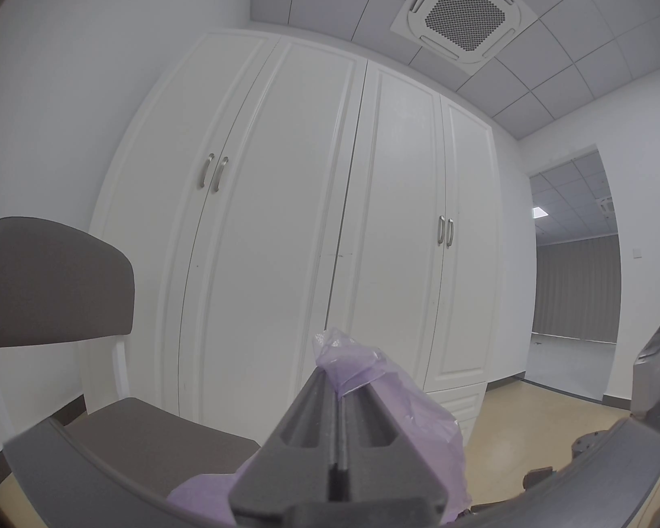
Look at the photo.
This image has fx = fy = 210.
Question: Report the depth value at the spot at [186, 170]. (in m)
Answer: 0.511 meters.

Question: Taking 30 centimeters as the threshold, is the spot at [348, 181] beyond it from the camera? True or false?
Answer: True.

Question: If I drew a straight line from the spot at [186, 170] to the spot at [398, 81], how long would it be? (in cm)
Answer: 92.7 centimeters.

